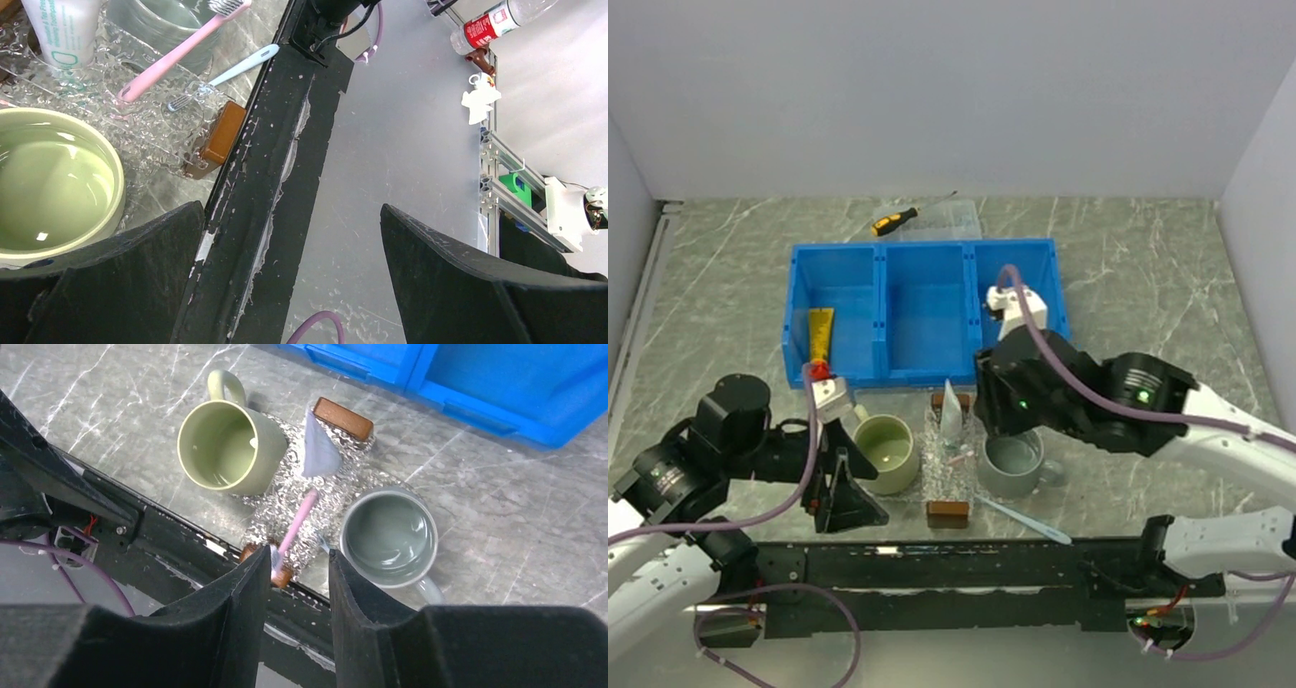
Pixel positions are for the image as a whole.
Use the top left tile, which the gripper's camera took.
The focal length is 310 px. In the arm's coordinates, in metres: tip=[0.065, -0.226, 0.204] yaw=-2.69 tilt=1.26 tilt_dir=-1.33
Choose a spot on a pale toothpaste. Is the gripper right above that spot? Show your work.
Pale toothpaste: at (65, 32)
Going straight down, the gripper lands at: (188, 240)
Error right in the picture ≈ -0.118 m
Error up in the picture ≈ 0.117 m
Picture right, in the arm's axes = (cos(yaw), sin(yaw)) = (cos(-2.69), sin(-2.69)) = (-0.900, -0.436)
Picture up, in the arm's axes = (-sin(yaw), cos(yaw)) = (0.436, -0.900)
Move = error right × picture right + error up × picture up = -0.118 × (-0.900, -0.436) + 0.117 × (0.436, -0.900) = (0.157, -0.054) m
New position = tip + move = (0.065, -0.226) + (0.157, -0.054) = (0.222, -0.280) m
Distance to move = √(0.157² + (-0.054)²) = 0.166 m
Lined up (within 0.02 m)? 0.166 ≥ 0.02, so no
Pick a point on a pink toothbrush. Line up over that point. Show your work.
Pink toothbrush: at (179, 50)
Going straight down, the gripper lands at: (188, 240)
Error right in the picture ≈ -0.052 m
Error up in the picture ≈ 0.120 m
Picture right, in the arm's axes = (cos(yaw), sin(yaw)) = (cos(-2.69), sin(-2.69)) = (-0.900, -0.436)
Picture up, in the arm's axes = (-sin(yaw), cos(yaw)) = (0.436, -0.900)
Move = error right × picture right + error up × picture up = -0.052 × (-0.900, -0.436) + 0.120 × (0.436, -0.900) = (0.099, -0.085) m
New position = tip + move = (0.065, -0.226) + (0.099, -0.085) = (0.164, -0.311) m
Distance to move = √(0.099² + (-0.085)²) = 0.130 m
Lined up before the move (within 0.02 m)? 0.130 ≥ 0.02, so no
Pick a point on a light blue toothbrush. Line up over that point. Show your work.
Light blue toothbrush: at (240, 66)
Going straight down, the gripper lands at: (188, 240)
Error right in the picture ≈ 0.033 m
Error up in the picture ≈ 0.212 m
Picture right, in the arm's axes = (cos(yaw), sin(yaw)) = (cos(-2.69), sin(-2.69)) = (-0.900, -0.436)
Picture up, in the arm's axes = (-sin(yaw), cos(yaw)) = (0.436, -0.900)
Move = error right × picture right + error up × picture up = 0.033 × (-0.900, -0.436) + 0.212 × (0.436, -0.900) = (0.063, -0.205) m
New position = tip + move = (0.065, -0.226) + (0.063, -0.205) = (0.128, -0.431) m
Distance to move = √(0.063² + (-0.205)²) = 0.214 m
Lined up before the move (within 0.02 m)? 0.214 ≥ 0.02, so no
